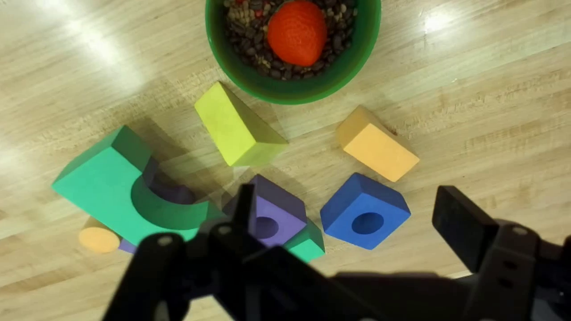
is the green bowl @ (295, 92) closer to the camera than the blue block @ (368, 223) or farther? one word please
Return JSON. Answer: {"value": "closer"}
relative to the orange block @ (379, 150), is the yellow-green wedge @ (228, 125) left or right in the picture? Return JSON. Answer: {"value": "left"}
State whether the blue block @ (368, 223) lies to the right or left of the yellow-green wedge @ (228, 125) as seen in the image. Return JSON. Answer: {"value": "right"}
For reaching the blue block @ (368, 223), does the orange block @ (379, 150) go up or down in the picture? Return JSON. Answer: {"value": "down"}
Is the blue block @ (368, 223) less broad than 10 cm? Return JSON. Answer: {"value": true}
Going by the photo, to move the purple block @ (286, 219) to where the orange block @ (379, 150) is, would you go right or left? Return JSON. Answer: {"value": "right"}
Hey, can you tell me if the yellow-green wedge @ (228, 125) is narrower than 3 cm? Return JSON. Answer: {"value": false}
